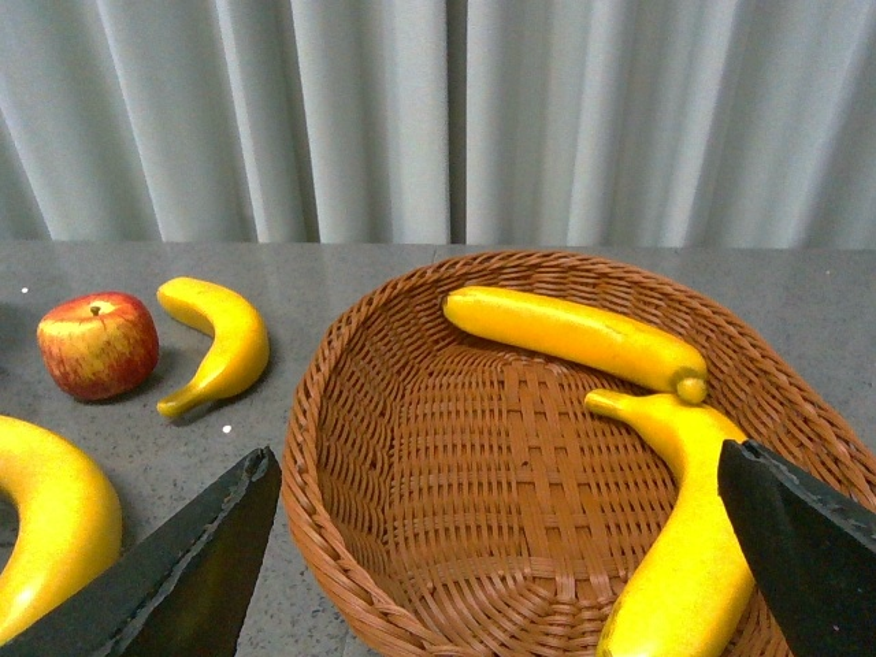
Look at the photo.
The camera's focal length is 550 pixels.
- Tell me the coordinates of the red apple in the camera's frame of reference, where the axes are x right, y down, z forward, in metres.
= (-0.225, 0.002, 0.358)
- how far away is the long curved yellow banana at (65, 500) from the gripper's fingertips in x, y and z? use metres and camera axes x right, y down, z forward, measuring from the fingertips.
= (-0.184, 0.055, 0.154)
